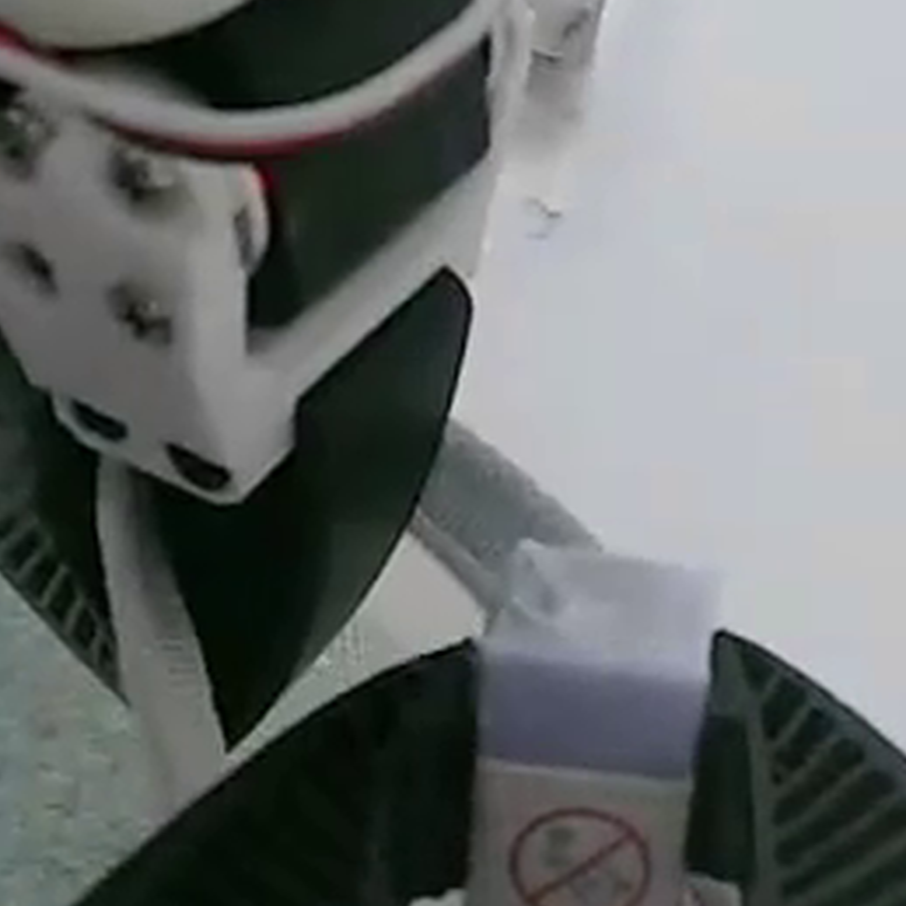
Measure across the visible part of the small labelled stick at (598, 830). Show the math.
Actual size: about 1.6 cm
Opposite edges: (474, 820), (686, 838)
Size in pixels = sqrt((686 - 474)^2 + (838 - 820)^2) = 213 px
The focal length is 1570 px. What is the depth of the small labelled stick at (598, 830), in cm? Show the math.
Distance from the camera = focal length * actual size / size in pixels = 1570 * 1.6 / 213 = 11.8 cm
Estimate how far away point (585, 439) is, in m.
0.572
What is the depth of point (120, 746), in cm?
47.2
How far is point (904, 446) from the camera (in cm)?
49.4
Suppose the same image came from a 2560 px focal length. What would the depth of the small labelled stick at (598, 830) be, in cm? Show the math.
Distance from the camera = focal length * actual size / size in pixels = 2560 * 1.6 / 213 = 19.2 cm
